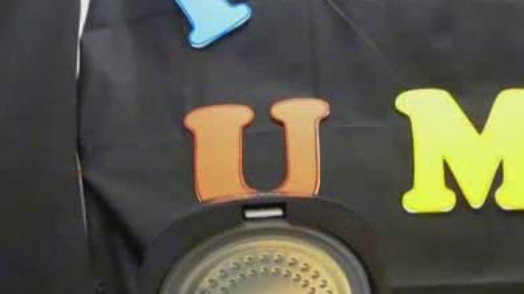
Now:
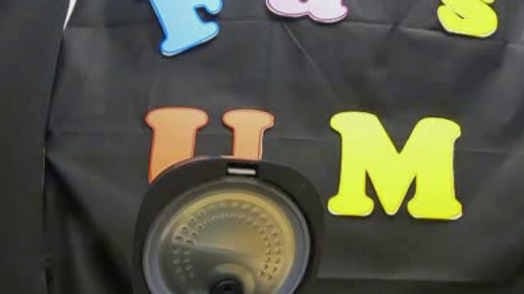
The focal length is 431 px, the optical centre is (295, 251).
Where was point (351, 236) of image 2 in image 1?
[432, 236]
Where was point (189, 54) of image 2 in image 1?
[222, 43]
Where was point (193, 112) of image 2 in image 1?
[236, 108]
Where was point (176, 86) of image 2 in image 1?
[213, 81]
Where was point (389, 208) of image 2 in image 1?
[474, 200]
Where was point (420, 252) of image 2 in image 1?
[513, 249]
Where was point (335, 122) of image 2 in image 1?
[401, 103]
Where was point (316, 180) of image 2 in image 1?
[384, 178]
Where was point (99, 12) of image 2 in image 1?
[116, 10]
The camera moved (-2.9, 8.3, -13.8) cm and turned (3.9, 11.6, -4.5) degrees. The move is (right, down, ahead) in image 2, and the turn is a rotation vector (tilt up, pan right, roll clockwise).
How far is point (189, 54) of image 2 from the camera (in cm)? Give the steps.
In image 1: (222, 43)
Lens distortion: too large to triangulate
Depth by eye ≈ 104.6 cm
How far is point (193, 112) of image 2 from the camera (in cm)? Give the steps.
In image 1: (236, 108)
Lens distortion: too large to triangulate
Depth by eye ≈ 105.1 cm
